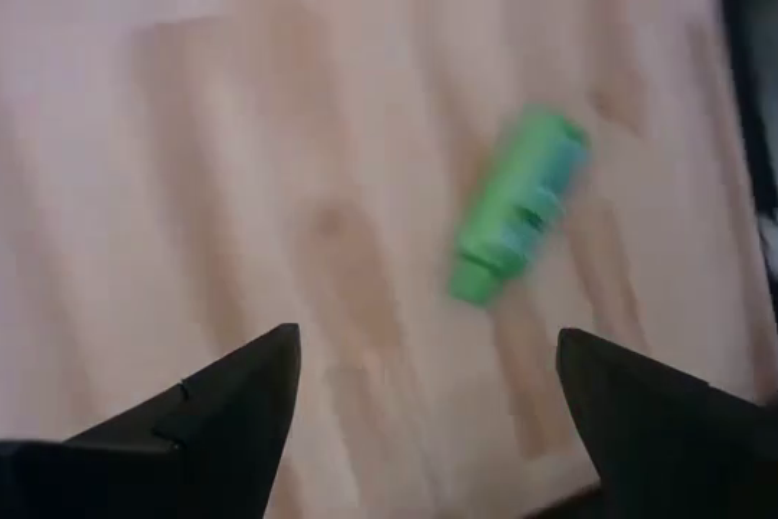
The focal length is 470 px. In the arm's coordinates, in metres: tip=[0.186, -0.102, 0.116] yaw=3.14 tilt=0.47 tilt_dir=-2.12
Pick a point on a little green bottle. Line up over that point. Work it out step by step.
Little green bottle: at (517, 209)
Spot straight below the gripper: (350, 316)
Gap right in the picture ≈ 0.072 m
Gap up in the picture ≈ 0.048 m
Picture right, in the arm's axes = (cos(yaw), sin(yaw)) = (cos(3.14), sin(3.14)) = (-1.000, 0.002)
Picture up, in the arm's axes = (-sin(yaw), cos(yaw)) = (-0.002, -1.000)
Move = gap right × picture right + gap up × picture up = 0.072 × (-1.000, 0.002) + 0.048 × (-0.002, -1.000) = (-0.072, -0.048) m
Target = tip + move = (0.186, -0.102) + (-0.072, -0.048) = (0.114, -0.150) m
Length of the move = √((-0.072)² + (-0.048)²) = 0.087 m
Lined up to begin with (within 0.02 m)? 0.087 ≥ 0.02, so no
